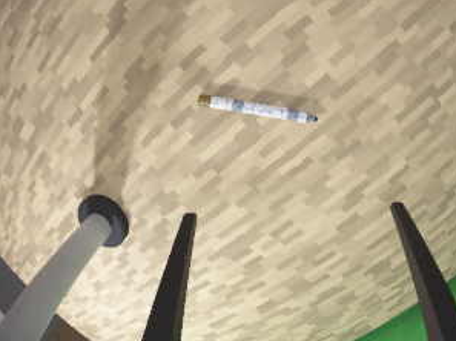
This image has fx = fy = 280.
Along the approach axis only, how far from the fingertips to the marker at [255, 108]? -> 202 millimetres
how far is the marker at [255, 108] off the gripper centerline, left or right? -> left 24 millimetres
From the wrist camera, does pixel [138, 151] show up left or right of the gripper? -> left
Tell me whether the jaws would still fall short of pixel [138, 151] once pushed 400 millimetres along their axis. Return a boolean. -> false
